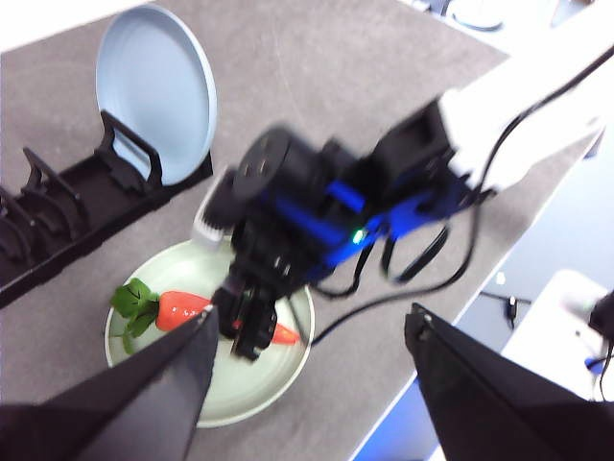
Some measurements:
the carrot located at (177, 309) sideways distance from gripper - Left 13.0 centimetres
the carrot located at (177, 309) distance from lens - 41.8 centimetres
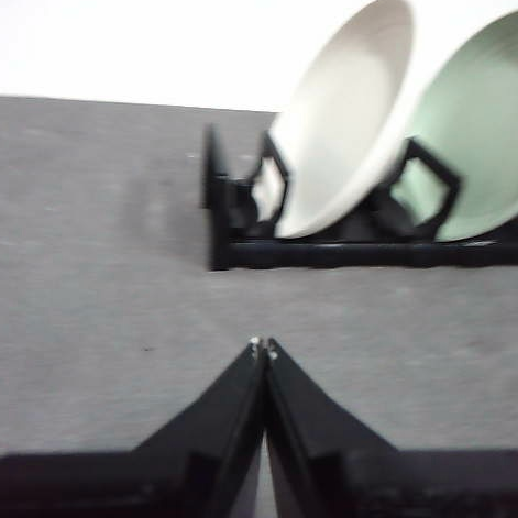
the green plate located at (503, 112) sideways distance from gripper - Right 20.1 centimetres
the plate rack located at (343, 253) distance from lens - 39.9 centimetres
